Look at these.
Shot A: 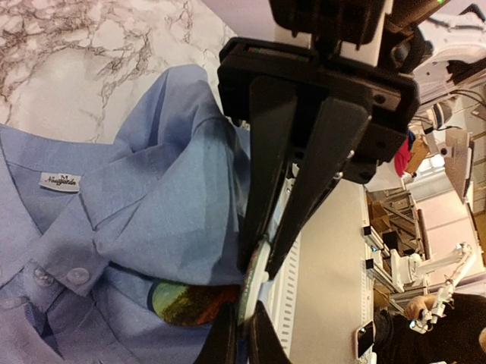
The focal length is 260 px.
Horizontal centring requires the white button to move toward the right.
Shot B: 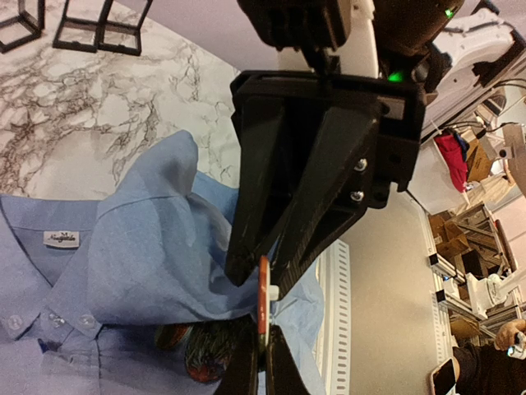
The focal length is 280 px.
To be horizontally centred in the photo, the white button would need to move right.
